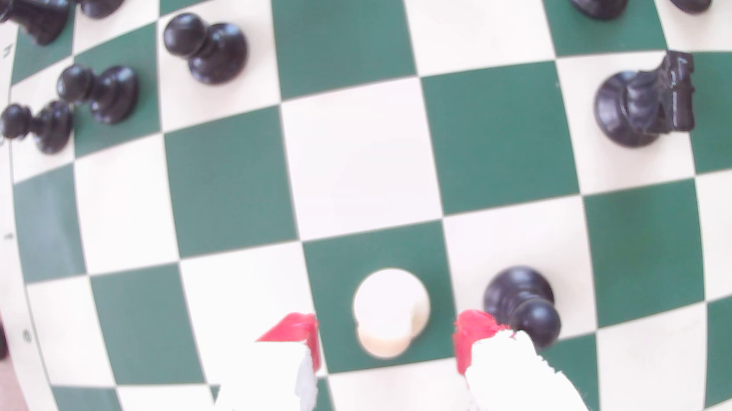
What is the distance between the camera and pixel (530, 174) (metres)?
I'd say 0.135m.

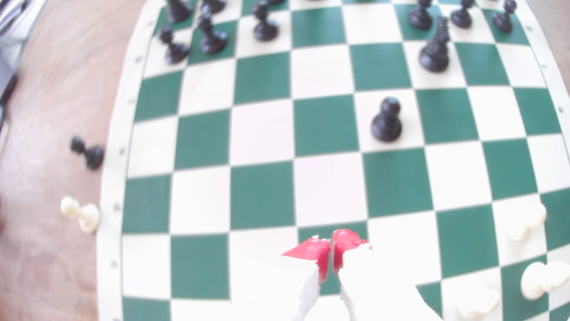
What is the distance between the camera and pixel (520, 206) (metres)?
I'd say 0.178m.

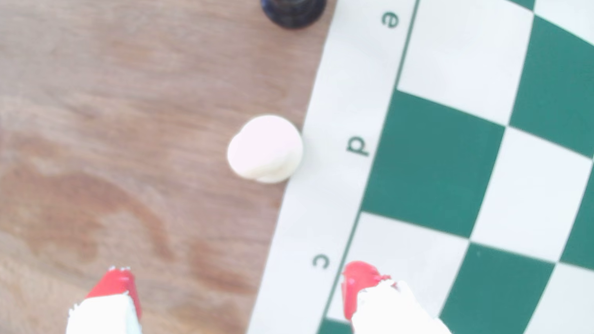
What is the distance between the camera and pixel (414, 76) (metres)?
I'd say 0.133m.

